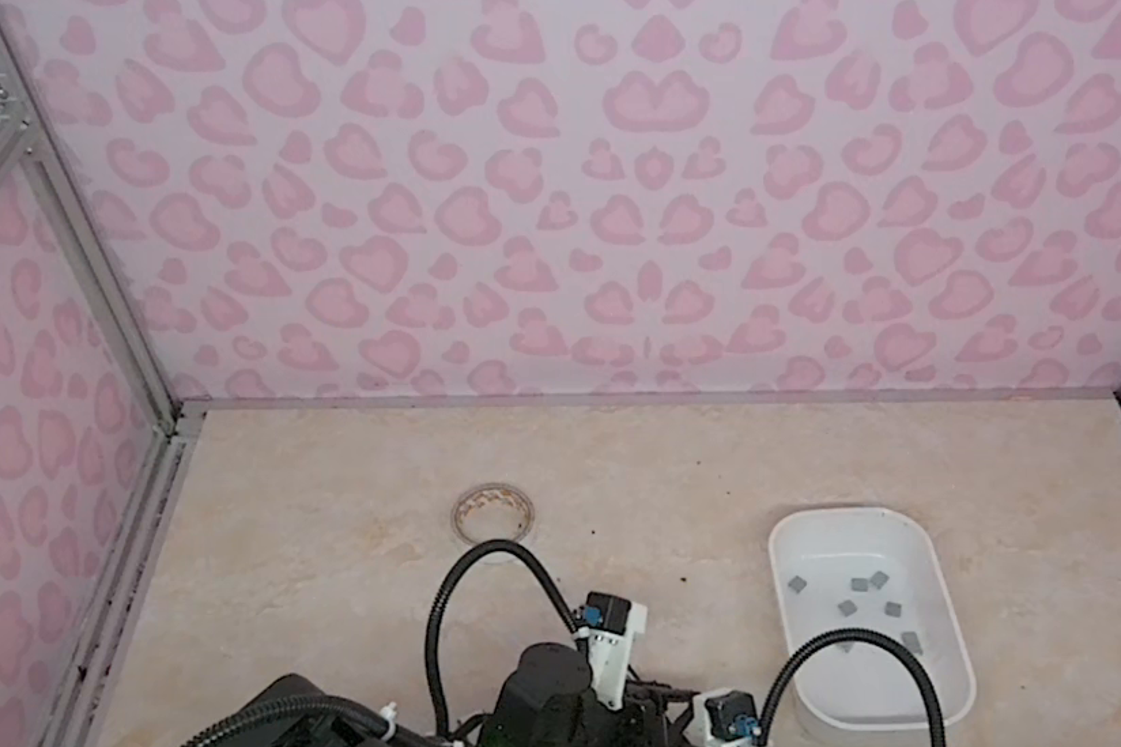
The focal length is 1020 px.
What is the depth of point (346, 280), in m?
1.136
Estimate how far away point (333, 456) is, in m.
1.193
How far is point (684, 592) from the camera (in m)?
1.061
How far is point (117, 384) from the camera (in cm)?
118.7
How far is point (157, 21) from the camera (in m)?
0.920
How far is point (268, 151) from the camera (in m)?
1.016
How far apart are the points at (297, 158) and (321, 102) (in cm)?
6.7
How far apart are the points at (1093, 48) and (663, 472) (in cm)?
59.3
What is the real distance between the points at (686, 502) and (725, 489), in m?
0.048
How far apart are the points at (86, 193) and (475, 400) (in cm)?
47.2
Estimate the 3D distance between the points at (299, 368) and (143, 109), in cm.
34.0
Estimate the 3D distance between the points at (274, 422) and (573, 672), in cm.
64.7
